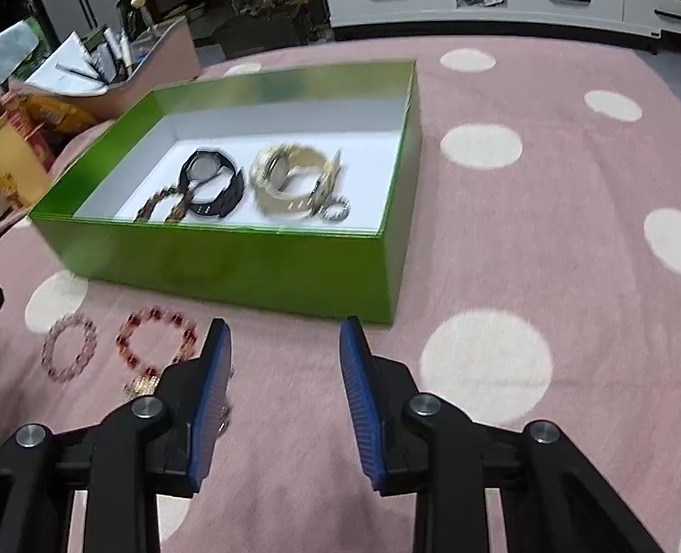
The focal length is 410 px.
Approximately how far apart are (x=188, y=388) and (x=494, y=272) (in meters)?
0.204

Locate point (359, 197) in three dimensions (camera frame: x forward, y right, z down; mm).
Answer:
(305, 15, -60)

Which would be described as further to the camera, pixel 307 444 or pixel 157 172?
pixel 157 172

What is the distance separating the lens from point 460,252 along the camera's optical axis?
257 mm

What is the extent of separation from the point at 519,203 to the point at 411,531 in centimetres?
22.6

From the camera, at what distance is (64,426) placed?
207 mm

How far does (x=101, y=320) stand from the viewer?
26.3 cm

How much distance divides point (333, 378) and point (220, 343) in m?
0.118

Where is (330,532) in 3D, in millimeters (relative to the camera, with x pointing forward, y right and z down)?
(162, 0, 120)

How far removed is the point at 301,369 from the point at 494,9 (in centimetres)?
186.0

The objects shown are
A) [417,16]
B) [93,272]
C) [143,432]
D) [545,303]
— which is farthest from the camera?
[417,16]

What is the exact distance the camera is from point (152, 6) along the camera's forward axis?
2.156 m

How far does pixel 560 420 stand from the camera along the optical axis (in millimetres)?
176

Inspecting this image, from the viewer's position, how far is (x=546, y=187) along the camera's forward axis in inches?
11.02

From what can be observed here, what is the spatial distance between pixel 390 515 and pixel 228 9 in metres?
3.793

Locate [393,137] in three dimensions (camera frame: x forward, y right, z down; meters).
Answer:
(0.347, 0.050, -0.123)

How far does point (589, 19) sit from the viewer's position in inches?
51.63

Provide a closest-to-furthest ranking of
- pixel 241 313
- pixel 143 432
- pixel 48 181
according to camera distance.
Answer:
pixel 143 432
pixel 241 313
pixel 48 181

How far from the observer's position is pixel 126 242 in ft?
0.747

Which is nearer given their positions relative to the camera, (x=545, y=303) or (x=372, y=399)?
(x=372, y=399)

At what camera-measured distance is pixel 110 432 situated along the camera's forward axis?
0.219 ft

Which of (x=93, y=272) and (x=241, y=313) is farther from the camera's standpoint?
(x=93, y=272)

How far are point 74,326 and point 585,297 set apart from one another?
1.172 feet
